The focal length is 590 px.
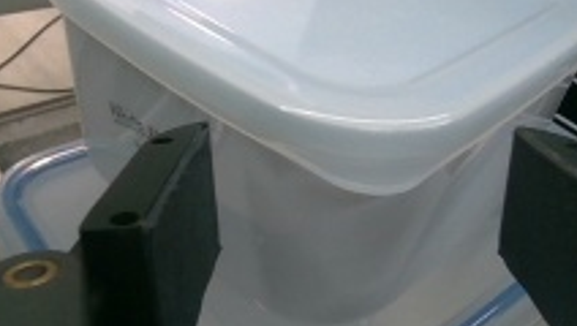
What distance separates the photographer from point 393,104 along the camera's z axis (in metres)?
0.12

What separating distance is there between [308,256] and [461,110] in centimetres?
5.1

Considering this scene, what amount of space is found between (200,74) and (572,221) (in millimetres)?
71

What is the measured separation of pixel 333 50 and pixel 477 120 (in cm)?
3.4

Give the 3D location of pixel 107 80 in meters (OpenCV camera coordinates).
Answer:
(-0.050, -0.023, 0.167)

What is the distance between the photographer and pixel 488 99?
0.12m

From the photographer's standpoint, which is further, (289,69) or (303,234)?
(303,234)

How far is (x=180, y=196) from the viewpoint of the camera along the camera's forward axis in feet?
0.29

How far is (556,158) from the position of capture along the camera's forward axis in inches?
3.63

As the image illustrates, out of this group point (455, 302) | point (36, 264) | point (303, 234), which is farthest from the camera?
point (455, 302)

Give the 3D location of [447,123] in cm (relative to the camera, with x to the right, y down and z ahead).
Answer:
(3.2, -0.8, 11.7)

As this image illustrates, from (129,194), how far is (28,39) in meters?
2.04

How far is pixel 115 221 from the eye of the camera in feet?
0.26

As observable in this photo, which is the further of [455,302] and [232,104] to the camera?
[455,302]

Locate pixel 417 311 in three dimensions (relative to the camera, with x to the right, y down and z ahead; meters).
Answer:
(0.035, 0.040, 0.155)

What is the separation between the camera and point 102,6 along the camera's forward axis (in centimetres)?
14.1

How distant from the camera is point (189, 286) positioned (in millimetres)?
92

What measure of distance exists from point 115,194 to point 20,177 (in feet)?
0.34

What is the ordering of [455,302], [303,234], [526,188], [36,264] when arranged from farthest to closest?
[455,302] → [303,234] → [526,188] → [36,264]

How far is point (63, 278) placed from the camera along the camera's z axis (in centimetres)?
7.3

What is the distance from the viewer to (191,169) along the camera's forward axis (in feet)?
0.32

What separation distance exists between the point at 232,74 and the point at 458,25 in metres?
0.07

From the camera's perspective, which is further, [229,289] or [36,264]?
[229,289]
